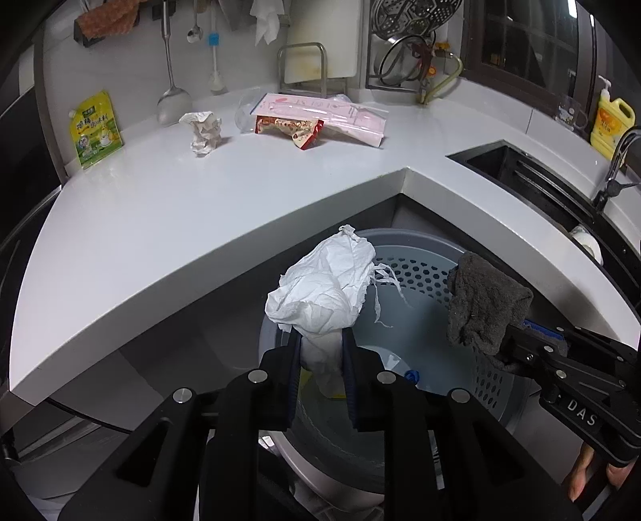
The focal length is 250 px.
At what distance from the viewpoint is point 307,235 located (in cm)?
21.6

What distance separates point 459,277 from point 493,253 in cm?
10.8

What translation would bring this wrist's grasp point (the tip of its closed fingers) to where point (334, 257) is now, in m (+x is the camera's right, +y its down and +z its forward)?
(0.008, -0.041, 0.018)

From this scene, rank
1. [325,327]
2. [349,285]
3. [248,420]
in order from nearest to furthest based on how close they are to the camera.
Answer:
[248,420] → [325,327] → [349,285]

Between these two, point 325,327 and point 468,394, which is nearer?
point 468,394

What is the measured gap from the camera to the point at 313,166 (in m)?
0.240

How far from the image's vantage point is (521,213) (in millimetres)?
208

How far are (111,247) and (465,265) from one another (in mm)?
292

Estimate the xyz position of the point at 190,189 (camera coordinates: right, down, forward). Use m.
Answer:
(-0.132, -0.080, 0.216)

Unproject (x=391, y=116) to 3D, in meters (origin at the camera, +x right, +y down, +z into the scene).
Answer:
(0.150, -0.321, 0.435)

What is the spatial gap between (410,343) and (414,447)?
371 mm

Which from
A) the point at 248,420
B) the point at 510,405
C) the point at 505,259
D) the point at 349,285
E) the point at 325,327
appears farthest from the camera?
the point at 505,259

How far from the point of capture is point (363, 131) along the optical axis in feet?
0.916

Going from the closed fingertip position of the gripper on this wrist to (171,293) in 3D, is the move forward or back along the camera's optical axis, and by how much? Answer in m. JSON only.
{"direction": "forward", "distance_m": 0.020}

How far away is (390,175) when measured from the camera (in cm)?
24.3

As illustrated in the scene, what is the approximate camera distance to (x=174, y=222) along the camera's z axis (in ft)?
0.590

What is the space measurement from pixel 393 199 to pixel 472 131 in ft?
1.370

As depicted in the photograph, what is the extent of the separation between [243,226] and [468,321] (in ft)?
0.561

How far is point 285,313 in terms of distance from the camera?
11.3cm

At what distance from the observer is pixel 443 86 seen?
1.800ft

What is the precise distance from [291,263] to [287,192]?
0.234 ft

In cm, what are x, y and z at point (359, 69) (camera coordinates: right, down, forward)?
(10.0, -51.0, 47.1)

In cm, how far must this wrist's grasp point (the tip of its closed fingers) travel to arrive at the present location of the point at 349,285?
3.0

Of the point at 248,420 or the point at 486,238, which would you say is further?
the point at 486,238

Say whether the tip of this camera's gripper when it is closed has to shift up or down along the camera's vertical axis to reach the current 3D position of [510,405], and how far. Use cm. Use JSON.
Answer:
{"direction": "down", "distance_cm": 9.7}

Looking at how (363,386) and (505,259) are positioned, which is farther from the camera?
(505,259)

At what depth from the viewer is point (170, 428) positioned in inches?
1.86
